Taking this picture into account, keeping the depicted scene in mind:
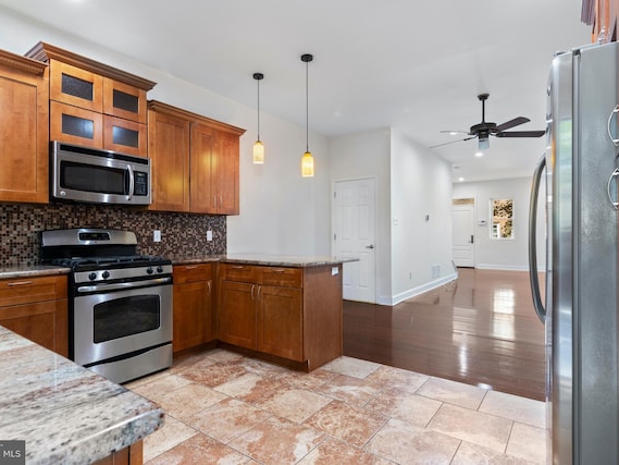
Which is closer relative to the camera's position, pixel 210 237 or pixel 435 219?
pixel 210 237

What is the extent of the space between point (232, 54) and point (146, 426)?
3520 mm

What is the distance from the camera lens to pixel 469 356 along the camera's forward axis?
11.2 feet

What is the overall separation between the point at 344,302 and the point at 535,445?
3920 millimetres

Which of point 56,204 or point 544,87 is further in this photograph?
point 544,87

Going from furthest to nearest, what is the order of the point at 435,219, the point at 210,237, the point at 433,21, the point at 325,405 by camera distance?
the point at 435,219 > the point at 210,237 > the point at 433,21 > the point at 325,405

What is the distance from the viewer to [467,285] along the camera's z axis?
7.66m

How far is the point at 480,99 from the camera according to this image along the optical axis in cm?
458

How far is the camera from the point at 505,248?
10912mm

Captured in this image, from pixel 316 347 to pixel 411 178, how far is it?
427 cm

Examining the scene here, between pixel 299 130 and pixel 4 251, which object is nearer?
pixel 4 251

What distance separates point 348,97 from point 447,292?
13.5ft

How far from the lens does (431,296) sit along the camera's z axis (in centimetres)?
637

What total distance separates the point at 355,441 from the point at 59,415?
74.0 inches

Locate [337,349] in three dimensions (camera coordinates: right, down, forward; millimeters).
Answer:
(253, 1056, 3365)

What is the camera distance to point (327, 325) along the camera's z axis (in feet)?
10.7

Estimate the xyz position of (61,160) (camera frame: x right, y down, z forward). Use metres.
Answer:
(-1.77, -0.51, 2.59)

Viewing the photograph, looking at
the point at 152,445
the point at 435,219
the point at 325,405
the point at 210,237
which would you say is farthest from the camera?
the point at 435,219

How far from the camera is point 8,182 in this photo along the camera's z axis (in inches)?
94.0

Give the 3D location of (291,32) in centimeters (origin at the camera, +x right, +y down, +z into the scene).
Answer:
(-15, -165, 304)

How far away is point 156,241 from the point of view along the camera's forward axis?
3591 mm

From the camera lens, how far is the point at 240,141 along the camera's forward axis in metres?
4.60

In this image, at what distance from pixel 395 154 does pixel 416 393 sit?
4.09 metres
